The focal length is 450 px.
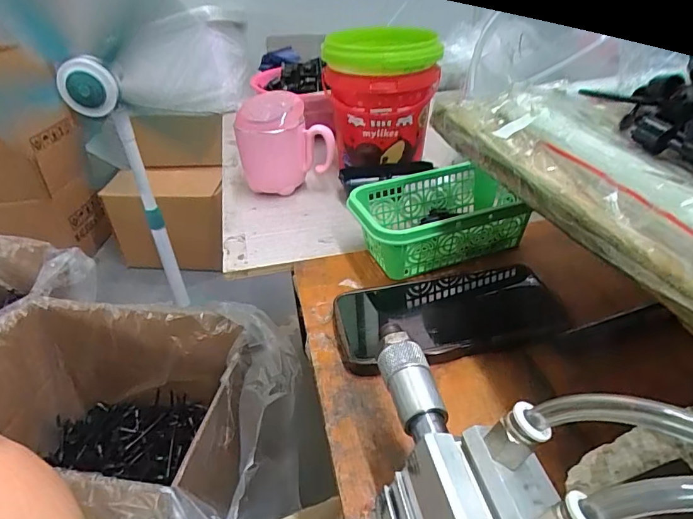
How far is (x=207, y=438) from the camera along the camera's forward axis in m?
0.621

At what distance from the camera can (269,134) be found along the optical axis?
19.15 inches

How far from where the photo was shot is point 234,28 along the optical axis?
140.8 cm

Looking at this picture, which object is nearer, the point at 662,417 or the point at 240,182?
the point at 662,417

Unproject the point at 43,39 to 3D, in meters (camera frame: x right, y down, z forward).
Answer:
(-0.579, -0.421, 0.868)

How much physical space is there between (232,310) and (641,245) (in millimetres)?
650

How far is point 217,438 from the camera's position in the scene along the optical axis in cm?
62.5

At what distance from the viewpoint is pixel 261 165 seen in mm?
568

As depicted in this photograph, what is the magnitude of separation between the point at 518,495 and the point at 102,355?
894mm

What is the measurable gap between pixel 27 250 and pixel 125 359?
0.402 metres

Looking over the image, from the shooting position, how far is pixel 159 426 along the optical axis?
0.847 metres

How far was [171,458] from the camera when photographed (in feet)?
2.622

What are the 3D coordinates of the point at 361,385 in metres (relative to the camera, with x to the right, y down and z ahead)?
(0.010, 0.084, 0.303)

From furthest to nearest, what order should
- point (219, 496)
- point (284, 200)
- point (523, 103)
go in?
point (219, 496)
point (284, 200)
point (523, 103)

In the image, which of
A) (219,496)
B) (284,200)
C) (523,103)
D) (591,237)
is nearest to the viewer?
(591,237)

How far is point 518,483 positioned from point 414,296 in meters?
0.248

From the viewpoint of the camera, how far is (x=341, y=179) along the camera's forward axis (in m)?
0.523

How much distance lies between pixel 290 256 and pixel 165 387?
60.8cm

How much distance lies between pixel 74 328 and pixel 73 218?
38.58 inches

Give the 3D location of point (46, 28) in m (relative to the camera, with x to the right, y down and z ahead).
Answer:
(-0.556, -0.430, 0.843)

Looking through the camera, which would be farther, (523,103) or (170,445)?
(170,445)

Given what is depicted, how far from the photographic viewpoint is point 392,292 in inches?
15.66

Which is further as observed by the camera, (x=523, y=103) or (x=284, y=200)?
(x=284, y=200)
